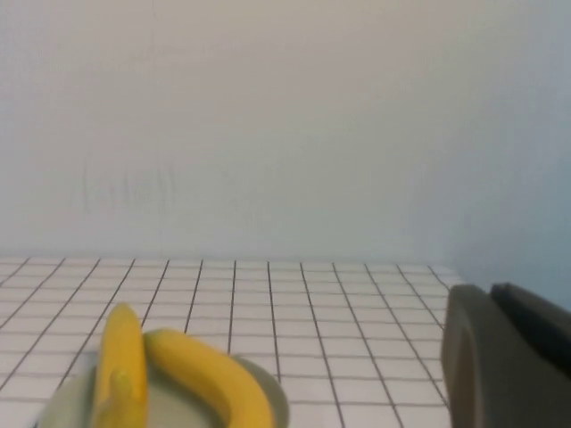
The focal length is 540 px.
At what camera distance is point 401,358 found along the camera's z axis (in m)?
0.57

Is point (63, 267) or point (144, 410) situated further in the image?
point (63, 267)

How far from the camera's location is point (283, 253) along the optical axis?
0.82m

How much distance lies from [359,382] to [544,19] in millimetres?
542

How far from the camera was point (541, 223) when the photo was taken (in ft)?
2.71

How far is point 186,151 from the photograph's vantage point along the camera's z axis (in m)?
0.75

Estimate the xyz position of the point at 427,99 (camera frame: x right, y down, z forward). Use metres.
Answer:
(0.198, -0.174, 0.748)

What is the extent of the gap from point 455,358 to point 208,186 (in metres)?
0.68

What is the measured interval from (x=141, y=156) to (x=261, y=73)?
0.20 m

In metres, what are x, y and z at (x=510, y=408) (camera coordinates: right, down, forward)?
(0.029, 0.024, 0.071)

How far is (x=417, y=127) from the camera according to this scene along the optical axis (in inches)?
29.95

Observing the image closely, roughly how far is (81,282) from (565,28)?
28.65 inches

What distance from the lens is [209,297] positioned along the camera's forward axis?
0.70 m

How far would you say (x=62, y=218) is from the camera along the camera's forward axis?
77.8cm

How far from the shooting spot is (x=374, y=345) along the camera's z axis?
594 mm

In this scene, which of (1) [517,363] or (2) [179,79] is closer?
(1) [517,363]

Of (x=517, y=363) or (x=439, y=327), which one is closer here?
(x=517, y=363)

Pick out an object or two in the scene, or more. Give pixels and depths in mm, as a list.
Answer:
- plain pale wall [268,125]: 744 mm
- bananas [178,374]: 471 mm
